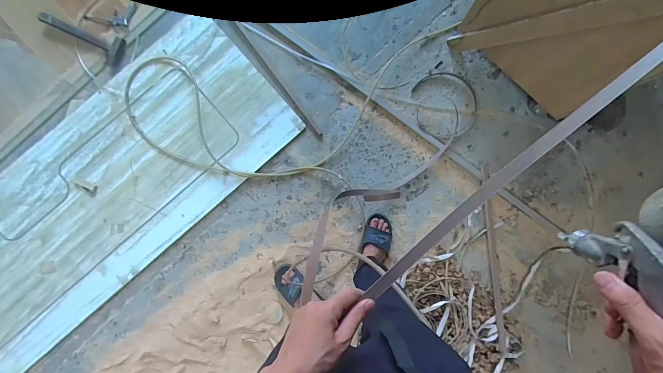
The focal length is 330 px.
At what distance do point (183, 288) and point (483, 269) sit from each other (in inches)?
48.47

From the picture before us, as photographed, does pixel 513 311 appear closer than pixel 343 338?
No

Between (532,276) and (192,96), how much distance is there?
159.6cm

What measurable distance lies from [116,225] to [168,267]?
10.76 inches

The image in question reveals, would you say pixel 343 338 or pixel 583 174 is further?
pixel 583 174

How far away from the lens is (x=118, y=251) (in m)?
1.35

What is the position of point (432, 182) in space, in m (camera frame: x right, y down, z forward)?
(0.418, -0.016, 1.375)

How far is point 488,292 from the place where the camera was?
134.3 cm

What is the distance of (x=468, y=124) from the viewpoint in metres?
1.37

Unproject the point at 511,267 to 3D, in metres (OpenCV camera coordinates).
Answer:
(0.736, 0.330, 1.352)

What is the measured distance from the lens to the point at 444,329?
1307 mm

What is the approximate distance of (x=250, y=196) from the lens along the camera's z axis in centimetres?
134.9

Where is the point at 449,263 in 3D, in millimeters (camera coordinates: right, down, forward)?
(481, 314, 1344)

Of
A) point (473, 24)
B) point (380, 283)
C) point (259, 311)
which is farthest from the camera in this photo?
point (259, 311)

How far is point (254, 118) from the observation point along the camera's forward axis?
1.36 meters

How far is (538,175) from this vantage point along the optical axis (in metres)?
1.37

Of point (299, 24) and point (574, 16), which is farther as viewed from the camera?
point (299, 24)

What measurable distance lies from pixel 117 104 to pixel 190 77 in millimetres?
340

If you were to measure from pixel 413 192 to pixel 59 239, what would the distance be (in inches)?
58.18

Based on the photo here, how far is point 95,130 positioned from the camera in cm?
137.0

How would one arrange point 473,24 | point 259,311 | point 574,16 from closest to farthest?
point 574,16, point 473,24, point 259,311

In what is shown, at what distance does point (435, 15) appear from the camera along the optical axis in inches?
54.71

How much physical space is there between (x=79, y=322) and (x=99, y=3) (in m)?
1.35
